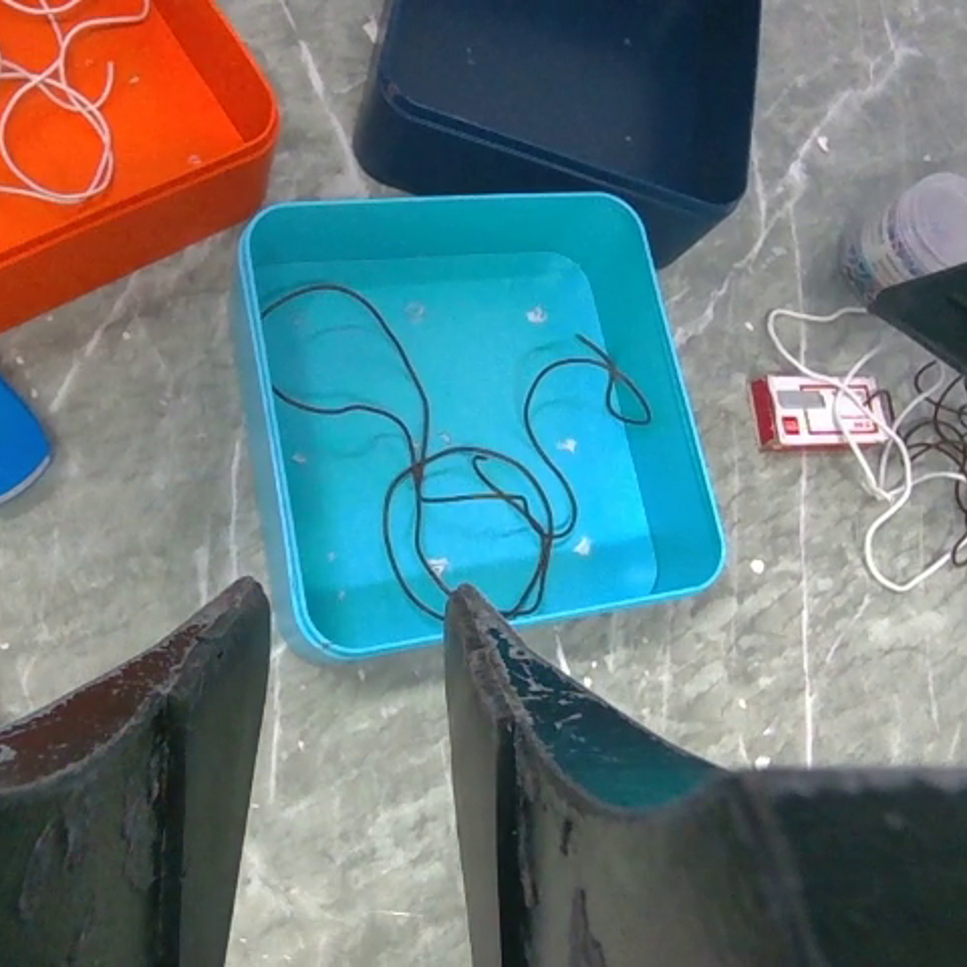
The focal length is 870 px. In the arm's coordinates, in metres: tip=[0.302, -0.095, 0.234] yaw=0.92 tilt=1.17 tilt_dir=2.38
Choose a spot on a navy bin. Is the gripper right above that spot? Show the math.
Navy bin: at (538, 95)
Going straight down, the gripper lands at: (235, 670)
Offset right in the picture ≈ 0.142 m
Offset up in the picture ≈ 0.305 m
Picture right, in the arm's axes = (cos(yaw), sin(yaw)) = (cos(0.92), sin(0.92)) = (0.606, 0.796)
Picture up, in the arm's axes = (-sin(yaw), cos(yaw)) = (-0.796, 0.606)
Move = offset right · picture right + offset up · picture up = 0.142 · (0.606, 0.796) + 0.305 · (-0.796, 0.606) = (-0.157, 0.298) m
New position = tip + move = (0.302, -0.095) + (-0.157, 0.298) = (0.145, 0.203) m
Length of the move = √((-0.157)² + 0.298²) = 0.337 m
Lined up (within 0.02 m)? 0.337 ≥ 0.02, so no
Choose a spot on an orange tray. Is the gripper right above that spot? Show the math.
Orange tray: at (188, 176)
Going straight down, the gripper lands at: (235, 670)
Offset right in the picture ≈ -0.035 m
Offset up in the picture ≈ 0.187 m
Picture right, in the arm's axes = (cos(yaw), sin(yaw)) = (cos(0.92), sin(0.92)) = (0.606, 0.796)
Picture up, in the arm's axes = (-sin(yaw), cos(yaw)) = (-0.796, 0.606)
Move = offset right · picture right + offset up · picture up = -0.035 · (0.606, 0.796) + 0.187 · (-0.796, 0.606) = (-0.170, 0.085) m
New position = tip + move = (0.302, -0.095) + (-0.170, 0.085) = (0.132, -0.010) m
Length of the move = √((-0.170)² + 0.085²) = 0.190 m
Lined up (within 0.02 m)? 0.190 ≥ 0.02, so no
